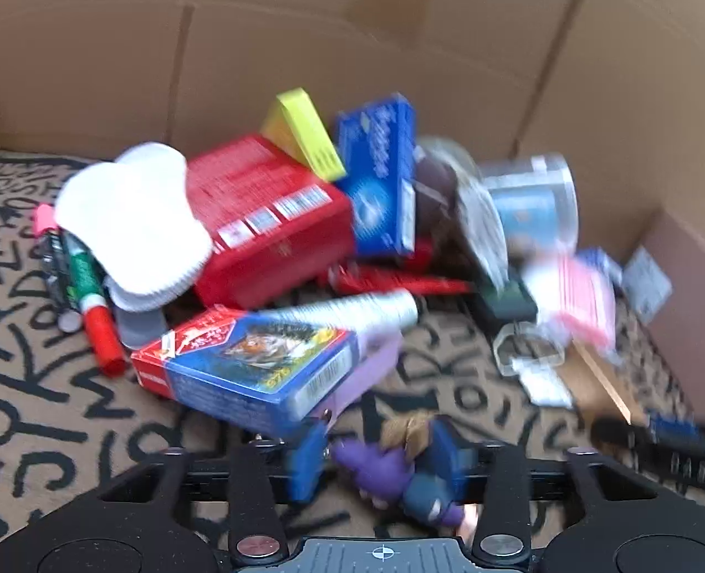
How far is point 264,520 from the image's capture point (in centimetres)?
6.6

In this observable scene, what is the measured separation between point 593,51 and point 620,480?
399mm

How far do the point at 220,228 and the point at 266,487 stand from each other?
0.578 ft

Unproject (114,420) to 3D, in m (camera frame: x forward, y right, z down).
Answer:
(0.158, -0.109, 0.057)

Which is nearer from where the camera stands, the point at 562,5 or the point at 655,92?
the point at 562,5

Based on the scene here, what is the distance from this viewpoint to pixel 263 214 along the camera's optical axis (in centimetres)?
23.1

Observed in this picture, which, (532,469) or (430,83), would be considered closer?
(532,469)

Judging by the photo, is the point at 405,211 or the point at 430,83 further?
the point at 430,83

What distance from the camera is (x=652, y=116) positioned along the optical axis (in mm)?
327

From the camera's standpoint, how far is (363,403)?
21.0cm

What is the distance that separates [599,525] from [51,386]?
0.715ft

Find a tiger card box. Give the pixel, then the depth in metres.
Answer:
(247,363), 0.161 metres

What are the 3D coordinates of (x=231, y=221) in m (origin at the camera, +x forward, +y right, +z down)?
(0.229, -0.069, -0.038)

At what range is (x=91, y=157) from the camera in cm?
36.7

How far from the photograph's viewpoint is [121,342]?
194 mm

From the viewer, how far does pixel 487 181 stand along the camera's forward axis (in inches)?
13.24

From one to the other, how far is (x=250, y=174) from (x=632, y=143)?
38.1cm

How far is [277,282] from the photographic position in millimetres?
237

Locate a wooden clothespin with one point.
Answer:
(410, 430)

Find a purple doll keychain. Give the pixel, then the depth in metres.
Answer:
(391, 474), 0.145 metres
